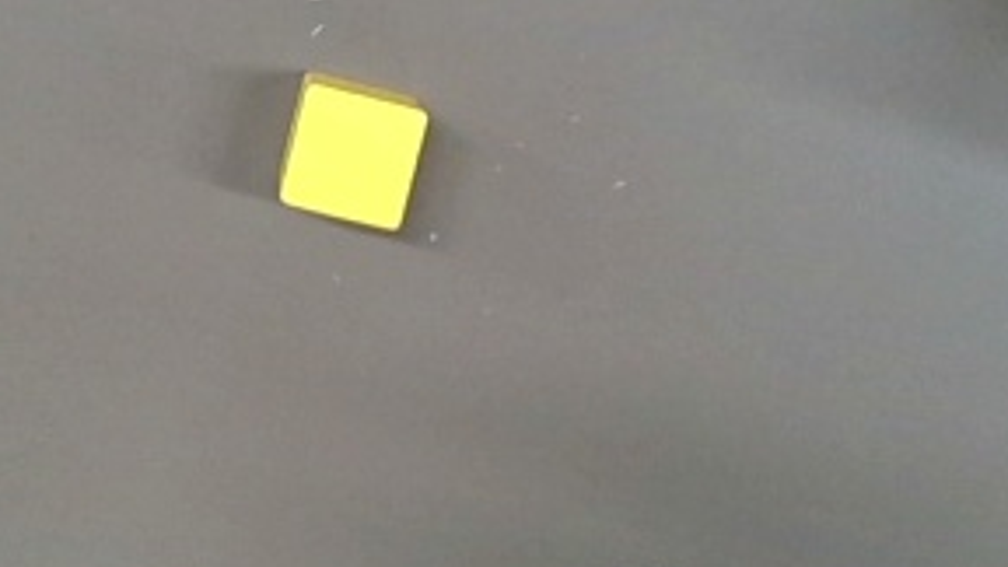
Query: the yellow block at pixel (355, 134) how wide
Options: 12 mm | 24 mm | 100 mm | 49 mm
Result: 49 mm
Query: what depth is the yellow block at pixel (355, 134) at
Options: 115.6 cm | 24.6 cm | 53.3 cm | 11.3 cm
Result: 53.3 cm
